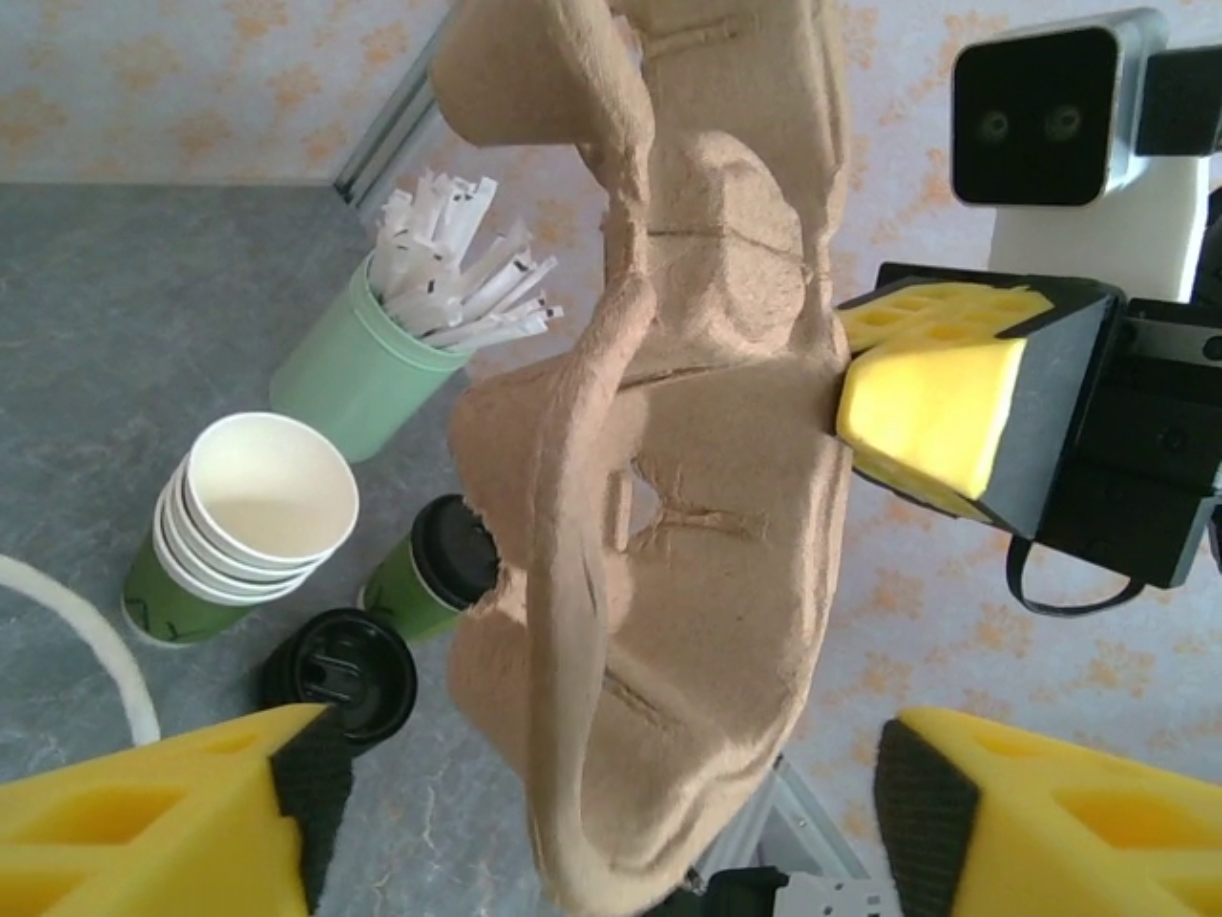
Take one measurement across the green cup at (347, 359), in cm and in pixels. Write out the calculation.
True size: about 9.8 cm
Endpoints: (313, 327), (409, 417)
Apparent size = sqrt((409 - 313)^2 + (417 - 327)^2) = 132 px
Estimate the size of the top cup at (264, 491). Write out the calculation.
True size: about 8.9 cm
Endpoints: (184, 491), (358, 491)
Apparent size = 358 - 184 = 174 px
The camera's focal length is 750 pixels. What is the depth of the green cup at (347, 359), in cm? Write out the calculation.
Depth = focal length * true size / apparent size = 750 * 9.8 / 132 = 55.7 cm
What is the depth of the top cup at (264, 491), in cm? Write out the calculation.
Depth = focal length * true size / apparent size = 750 * 8.9 / 174 = 38.4 cm
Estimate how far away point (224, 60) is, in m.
0.61
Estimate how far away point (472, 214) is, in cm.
56.1
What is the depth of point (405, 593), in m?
0.51
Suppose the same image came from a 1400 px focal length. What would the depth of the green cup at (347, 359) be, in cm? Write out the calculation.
Depth = focal length * true size / apparent size = 1400 * 9.8 / 132 = 103.9 cm
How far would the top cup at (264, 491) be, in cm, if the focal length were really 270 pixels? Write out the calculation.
Depth = focal length * true size / apparent size = 270 * 8.9 / 174 = 13.8 cm
